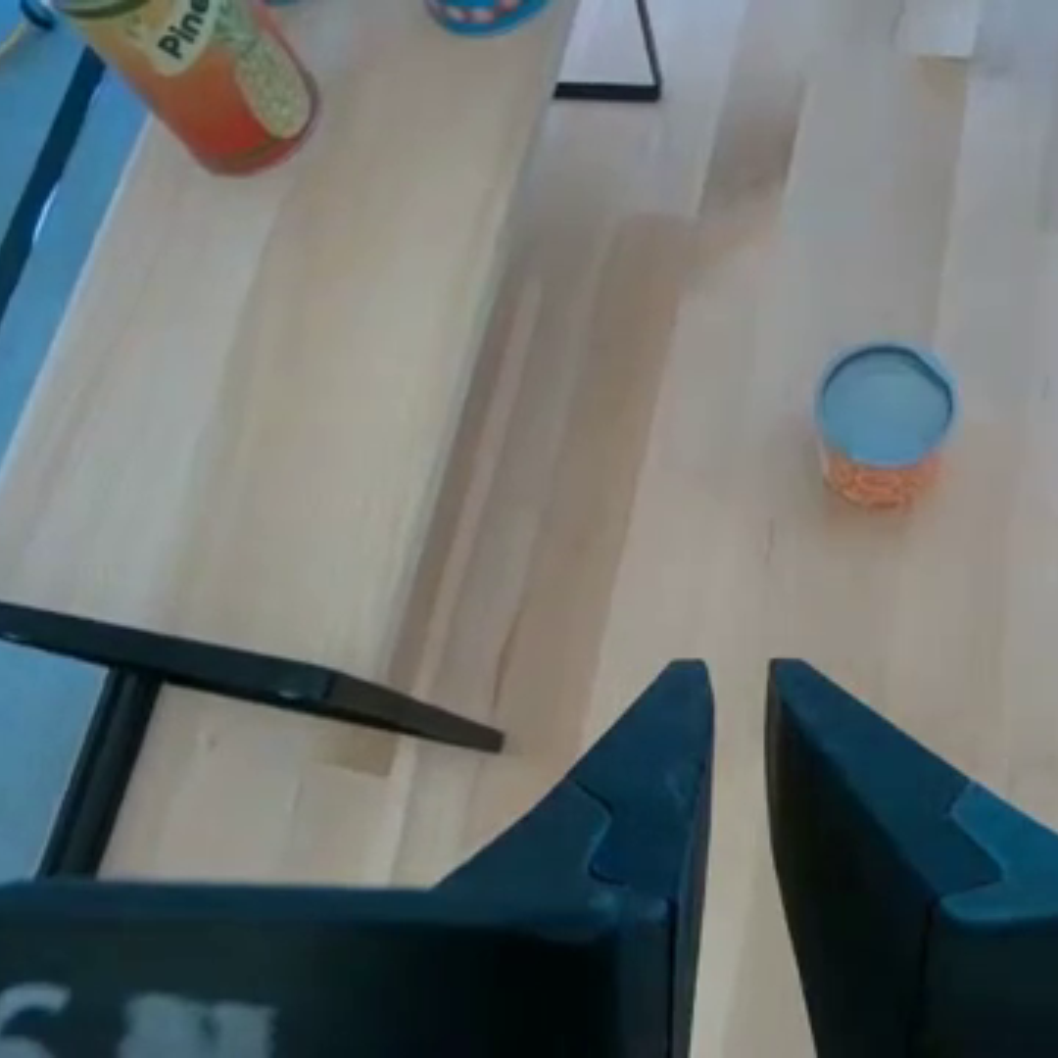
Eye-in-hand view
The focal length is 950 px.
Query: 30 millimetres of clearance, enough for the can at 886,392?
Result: No.
